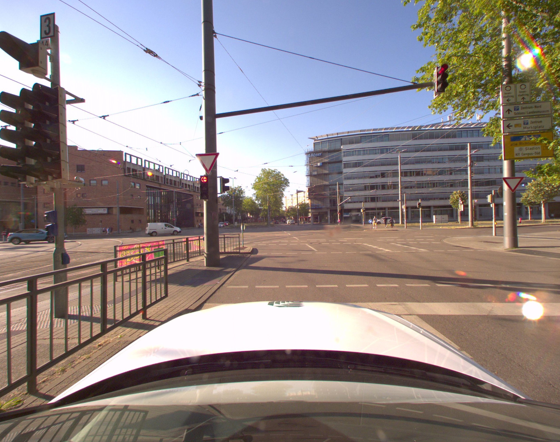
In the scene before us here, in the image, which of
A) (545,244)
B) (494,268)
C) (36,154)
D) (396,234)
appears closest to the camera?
(36,154)

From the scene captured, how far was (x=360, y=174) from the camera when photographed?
193 ft

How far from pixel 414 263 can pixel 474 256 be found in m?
3.32

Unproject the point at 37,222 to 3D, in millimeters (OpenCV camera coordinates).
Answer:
(-62069, 441, 55774)

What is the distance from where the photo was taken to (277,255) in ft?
31.2

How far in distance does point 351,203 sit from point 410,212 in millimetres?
15937

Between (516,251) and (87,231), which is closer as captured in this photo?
(516,251)

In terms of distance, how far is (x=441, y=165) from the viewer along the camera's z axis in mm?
56558

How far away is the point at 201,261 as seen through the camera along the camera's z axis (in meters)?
8.26

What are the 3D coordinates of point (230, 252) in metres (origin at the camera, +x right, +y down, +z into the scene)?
(-2.34, 1.49, 10.28)

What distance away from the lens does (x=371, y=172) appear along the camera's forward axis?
5833 cm

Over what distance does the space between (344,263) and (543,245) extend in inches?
422

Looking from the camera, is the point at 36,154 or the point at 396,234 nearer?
the point at 36,154

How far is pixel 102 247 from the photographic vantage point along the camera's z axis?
54.5 ft

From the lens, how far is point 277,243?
14772mm

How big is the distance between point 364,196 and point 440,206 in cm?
2081

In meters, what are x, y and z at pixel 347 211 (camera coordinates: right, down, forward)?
(19.47, -2.83, 61.90)

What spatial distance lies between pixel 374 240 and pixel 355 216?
160ft

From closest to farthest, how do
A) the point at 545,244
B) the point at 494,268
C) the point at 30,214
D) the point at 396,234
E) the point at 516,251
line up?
the point at 494,268 < the point at 516,251 < the point at 545,244 < the point at 396,234 < the point at 30,214

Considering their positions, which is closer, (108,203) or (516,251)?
(516,251)

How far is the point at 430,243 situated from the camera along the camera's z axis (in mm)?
12991

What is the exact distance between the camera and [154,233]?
1171 inches

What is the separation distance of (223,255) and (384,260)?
682 cm
